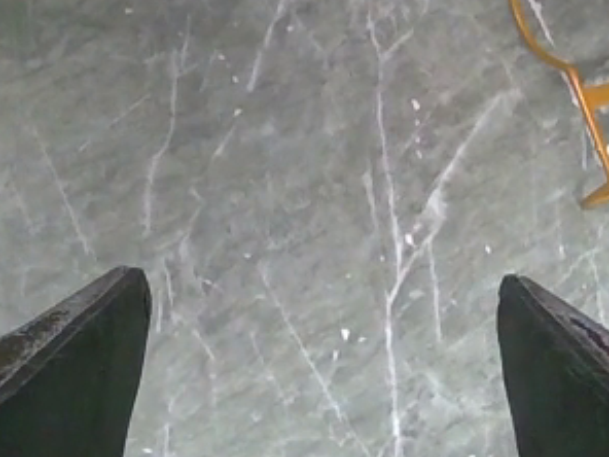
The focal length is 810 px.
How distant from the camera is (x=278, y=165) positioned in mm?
475

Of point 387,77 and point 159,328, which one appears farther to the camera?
point 387,77

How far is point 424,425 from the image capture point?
1.534ft

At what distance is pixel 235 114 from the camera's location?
476 mm

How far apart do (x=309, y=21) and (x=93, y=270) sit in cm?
19.5

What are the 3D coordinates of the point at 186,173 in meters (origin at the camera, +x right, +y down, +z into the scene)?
(-0.068, -0.032, 0.468)

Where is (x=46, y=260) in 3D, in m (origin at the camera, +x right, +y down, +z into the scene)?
(-0.143, 0.017, 0.453)

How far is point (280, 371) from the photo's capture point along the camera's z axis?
461 millimetres

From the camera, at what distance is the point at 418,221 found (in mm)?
482

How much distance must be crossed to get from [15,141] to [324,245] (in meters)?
0.186

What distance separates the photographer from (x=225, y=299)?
1.517ft

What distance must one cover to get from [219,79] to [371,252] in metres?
0.136

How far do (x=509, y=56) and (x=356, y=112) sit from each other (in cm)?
10.6

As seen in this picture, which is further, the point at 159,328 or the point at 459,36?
the point at 459,36

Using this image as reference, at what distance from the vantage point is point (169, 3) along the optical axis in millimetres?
479

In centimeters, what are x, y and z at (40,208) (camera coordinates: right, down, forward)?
(-14.8, -1.1, 45.6)

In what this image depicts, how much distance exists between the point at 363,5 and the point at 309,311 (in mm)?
191

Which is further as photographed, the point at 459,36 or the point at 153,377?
the point at 459,36

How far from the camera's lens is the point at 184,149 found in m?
0.470

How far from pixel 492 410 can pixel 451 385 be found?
2.8 cm

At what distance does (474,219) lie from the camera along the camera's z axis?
1.594 feet
